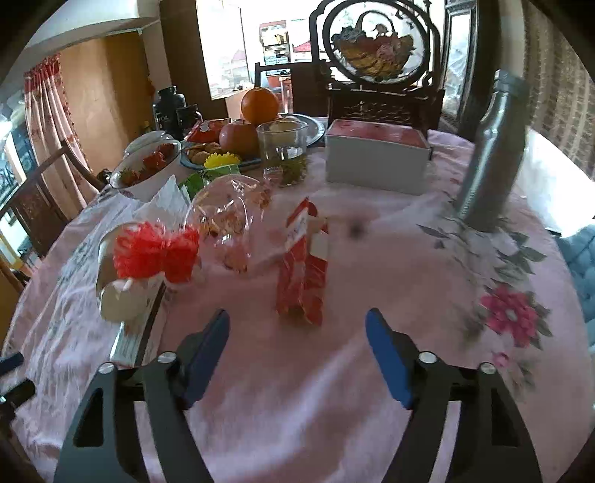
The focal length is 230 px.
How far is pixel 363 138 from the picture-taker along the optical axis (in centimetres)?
26.6

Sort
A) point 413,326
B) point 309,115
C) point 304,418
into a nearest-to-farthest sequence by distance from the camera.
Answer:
1. point 304,418
2. point 413,326
3. point 309,115

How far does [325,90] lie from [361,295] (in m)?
0.400

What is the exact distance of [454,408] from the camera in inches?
4.40

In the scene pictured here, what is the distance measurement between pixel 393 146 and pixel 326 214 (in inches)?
5.16

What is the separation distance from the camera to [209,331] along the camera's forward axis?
0.288 feet

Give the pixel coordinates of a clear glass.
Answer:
(283,143)

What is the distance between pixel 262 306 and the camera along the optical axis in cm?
19.2

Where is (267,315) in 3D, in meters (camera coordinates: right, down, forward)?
(-0.026, 0.053, 0.186)

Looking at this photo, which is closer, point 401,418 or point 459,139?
point 401,418

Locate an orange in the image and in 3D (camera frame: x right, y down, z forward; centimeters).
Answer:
[259,105], at (-6.8, -25.8, 33.6)

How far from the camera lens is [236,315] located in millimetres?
187

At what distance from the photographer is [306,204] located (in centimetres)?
21.1

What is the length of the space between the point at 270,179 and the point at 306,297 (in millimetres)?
103

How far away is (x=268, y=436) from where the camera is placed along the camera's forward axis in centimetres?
11.9

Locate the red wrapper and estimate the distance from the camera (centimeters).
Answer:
[303, 268], 16.7 centimeters

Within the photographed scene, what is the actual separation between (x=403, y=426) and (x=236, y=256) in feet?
0.592

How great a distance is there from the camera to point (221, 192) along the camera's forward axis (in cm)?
18.4

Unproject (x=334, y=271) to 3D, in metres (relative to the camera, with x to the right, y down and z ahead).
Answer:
(0.033, 0.017, 0.212)

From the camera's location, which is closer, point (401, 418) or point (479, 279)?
point (401, 418)

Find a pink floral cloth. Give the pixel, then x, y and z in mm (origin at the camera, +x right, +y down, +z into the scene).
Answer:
(372,260), at (72, 8, 216)

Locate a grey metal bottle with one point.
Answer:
(491, 156)
